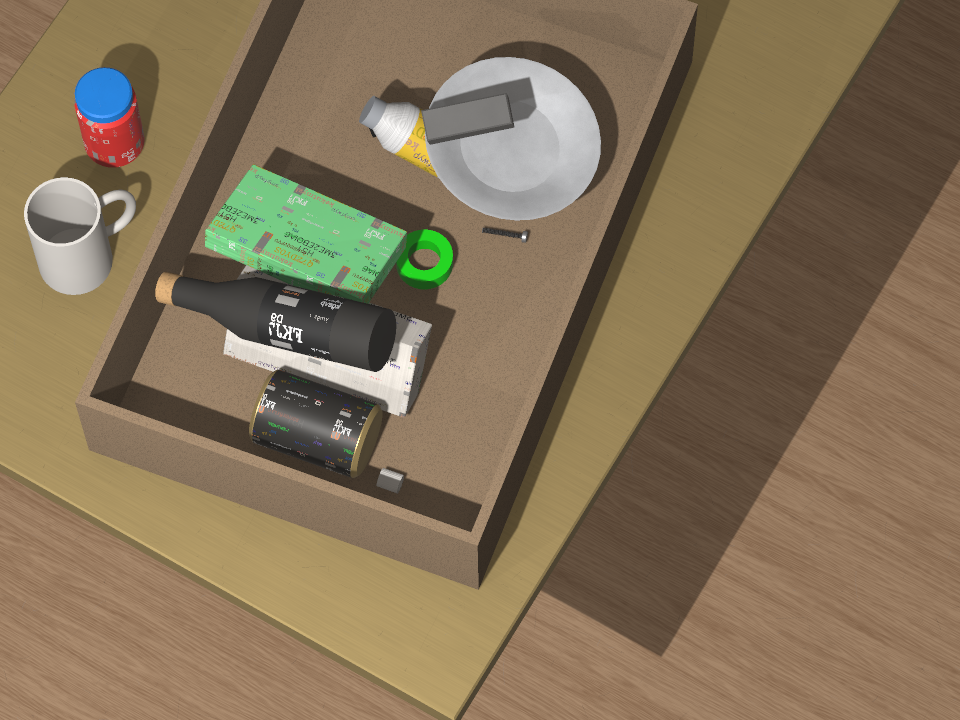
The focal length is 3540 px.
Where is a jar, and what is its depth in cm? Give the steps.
Position in the image: (109, 117)
Endpoints: (79, 124), (138, 110)
Size in the image = √((138 - 79)² + (124 - 110)²) = 61 px
Real size ≈ 5.8 cm
Distance = focal length · real size / size in the image = 3540 · 5.8 / 61 = 336.6 cm
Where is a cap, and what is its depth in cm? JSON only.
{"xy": [390, 480], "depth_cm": 335.5}
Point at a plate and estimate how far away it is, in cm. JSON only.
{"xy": [524, 153], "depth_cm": 345.8}
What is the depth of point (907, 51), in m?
4.554
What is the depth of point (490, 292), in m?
3.451
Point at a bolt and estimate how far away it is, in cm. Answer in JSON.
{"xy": [506, 233], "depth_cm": 346.8}
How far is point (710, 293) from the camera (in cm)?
345.2
